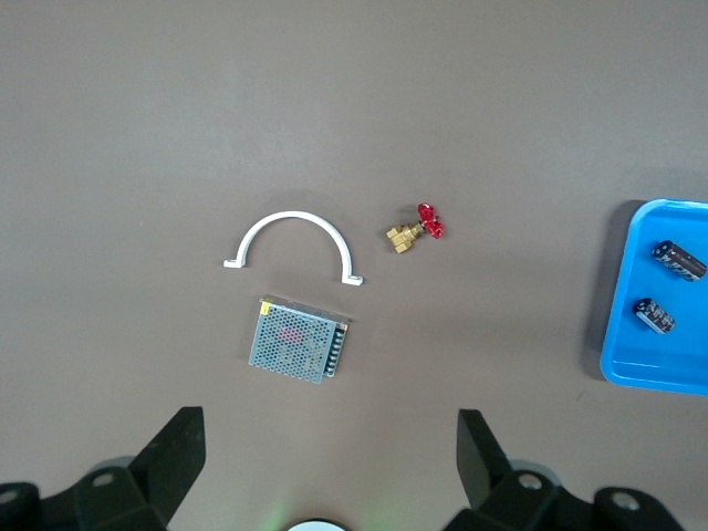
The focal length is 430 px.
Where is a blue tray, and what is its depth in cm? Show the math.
Position in the image: (645, 358)
Endpoints: (654, 200), (654, 388)
Size in the image = 388 - 200 = 188 px
Physical size ~ 26.3 cm
Depth = focal length * physical size / size in the image = 430 * 26.3 / 188 = 60.2 cm
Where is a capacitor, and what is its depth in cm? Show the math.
Position in the image: (645, 309)
Endpoints: (637, 301), (669, 330)
Size in the image = sqrt((669 - 637)**2 + (330 - 301)**2) = 43 px
Physical size ~ 5.6 cm
Depth = focal length * physical size / size in the image = 430 * 5.6 / 43 = 56.0 cm
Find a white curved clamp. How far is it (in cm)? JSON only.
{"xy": [350, 279], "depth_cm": 60.5}
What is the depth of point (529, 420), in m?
0.651
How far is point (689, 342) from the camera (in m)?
0.613
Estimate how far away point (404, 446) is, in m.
0.671
